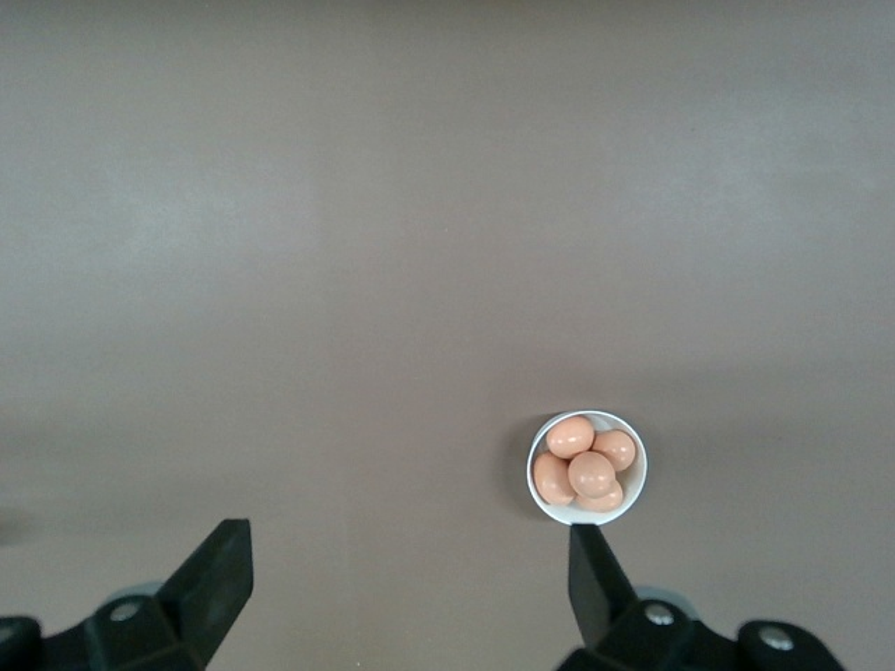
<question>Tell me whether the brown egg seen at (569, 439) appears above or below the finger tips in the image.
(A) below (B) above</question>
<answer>B</answer>
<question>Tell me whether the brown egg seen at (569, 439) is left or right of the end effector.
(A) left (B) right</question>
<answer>B</answer>
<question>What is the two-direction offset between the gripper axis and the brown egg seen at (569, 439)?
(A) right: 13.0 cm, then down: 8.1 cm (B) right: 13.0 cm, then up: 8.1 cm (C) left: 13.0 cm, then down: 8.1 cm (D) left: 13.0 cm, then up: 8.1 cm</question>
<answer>A</answer>
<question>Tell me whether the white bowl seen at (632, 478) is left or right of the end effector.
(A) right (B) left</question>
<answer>A</answer>
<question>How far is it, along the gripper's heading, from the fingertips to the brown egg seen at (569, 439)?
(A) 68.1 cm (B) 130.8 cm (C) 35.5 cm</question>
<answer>C</answer>
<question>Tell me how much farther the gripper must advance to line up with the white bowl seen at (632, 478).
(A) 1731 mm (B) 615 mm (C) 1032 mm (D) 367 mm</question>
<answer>D</answer>
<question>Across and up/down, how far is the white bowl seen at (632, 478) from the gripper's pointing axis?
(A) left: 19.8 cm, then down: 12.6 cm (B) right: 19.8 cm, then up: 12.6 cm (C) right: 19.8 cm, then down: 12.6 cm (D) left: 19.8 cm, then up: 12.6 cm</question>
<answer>C</answer>
